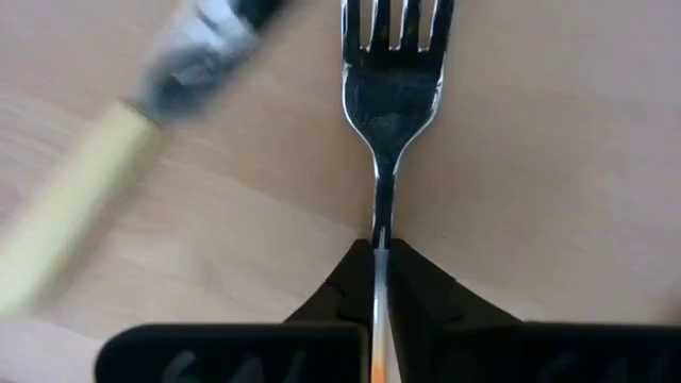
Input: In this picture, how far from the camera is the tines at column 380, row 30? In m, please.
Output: It's 0.08 m away.
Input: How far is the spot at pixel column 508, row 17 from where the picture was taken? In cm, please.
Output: Maybe 8 cm.
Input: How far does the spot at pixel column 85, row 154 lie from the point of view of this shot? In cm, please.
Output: Estimated at 11 cm.
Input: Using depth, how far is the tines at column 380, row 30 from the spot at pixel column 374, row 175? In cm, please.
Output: Roughly 4 cm.
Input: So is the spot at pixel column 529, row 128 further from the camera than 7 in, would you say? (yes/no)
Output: No.
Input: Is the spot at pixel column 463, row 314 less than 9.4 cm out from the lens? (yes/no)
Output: Yes.
